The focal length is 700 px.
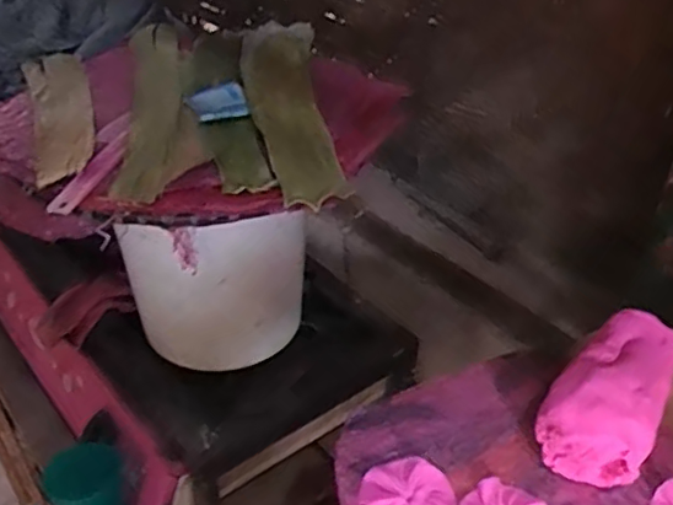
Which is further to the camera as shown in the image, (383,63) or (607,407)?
(383,63)

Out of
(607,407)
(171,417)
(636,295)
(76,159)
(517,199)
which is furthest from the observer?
(517,199)

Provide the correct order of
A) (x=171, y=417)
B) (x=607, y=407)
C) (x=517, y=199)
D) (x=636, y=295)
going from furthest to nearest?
(x=517, y=199) > (x=636, y=295) > (x=171, y=417) > (x=607, y=407)

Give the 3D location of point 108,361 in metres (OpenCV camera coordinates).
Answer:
(-0.267, 0.128, 0.820)

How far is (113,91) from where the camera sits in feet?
2.571

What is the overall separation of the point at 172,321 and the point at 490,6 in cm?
62.5

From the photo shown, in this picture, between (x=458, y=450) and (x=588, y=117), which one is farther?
(x=588, y=117)

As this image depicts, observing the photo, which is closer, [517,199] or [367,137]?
[367,137]

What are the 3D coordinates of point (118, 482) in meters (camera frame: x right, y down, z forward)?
(-0.234, 0.246, 0.749)

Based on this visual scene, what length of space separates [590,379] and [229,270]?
36.3 centimetres

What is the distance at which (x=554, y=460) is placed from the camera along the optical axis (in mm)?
610

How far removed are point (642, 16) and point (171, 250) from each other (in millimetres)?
593

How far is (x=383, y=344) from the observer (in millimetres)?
826

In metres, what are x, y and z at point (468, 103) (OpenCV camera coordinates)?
(0.208, -0.234, 1.102)

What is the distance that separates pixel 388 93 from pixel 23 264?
0.698 m

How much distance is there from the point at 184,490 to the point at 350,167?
1.333 ft

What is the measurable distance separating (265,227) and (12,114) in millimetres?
300

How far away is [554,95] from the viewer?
95.2cm

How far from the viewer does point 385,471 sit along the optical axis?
1.983 ft

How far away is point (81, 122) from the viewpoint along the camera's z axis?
718 mm

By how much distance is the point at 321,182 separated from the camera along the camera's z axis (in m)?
0.613

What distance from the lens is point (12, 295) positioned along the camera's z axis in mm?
1048

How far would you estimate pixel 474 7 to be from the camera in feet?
3.294
